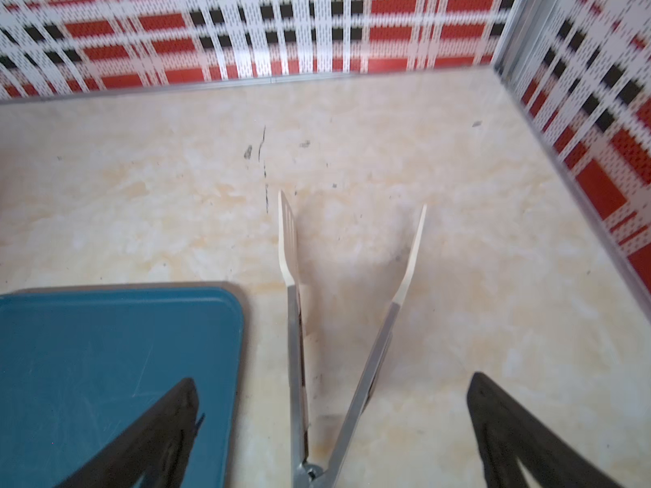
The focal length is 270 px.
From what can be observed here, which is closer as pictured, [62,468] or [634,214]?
[62,468]

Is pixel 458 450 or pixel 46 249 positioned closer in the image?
pixel 458 450

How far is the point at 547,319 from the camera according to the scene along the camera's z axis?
0.779ft

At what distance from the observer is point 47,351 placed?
9.54 inches

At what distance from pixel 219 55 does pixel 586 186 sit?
58.4cm

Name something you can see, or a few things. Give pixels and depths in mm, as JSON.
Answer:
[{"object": "table", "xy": [483, 212], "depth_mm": 295}]

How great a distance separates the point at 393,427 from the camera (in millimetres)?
207

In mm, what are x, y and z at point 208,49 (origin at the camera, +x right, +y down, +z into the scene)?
(-197, -309, 460)

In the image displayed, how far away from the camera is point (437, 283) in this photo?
0.850ft

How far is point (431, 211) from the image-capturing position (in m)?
0.299

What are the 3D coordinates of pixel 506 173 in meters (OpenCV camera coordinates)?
(0.214, -0.078, 0.319)

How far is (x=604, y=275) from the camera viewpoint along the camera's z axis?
25.3cm

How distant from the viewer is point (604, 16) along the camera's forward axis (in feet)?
1.017

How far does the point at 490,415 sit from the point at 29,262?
426 millimetres

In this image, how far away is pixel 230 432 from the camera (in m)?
0.207

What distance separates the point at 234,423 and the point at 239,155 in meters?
0.283

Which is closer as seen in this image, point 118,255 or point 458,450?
point 458,450

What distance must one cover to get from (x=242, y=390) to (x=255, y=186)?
8.16 inches
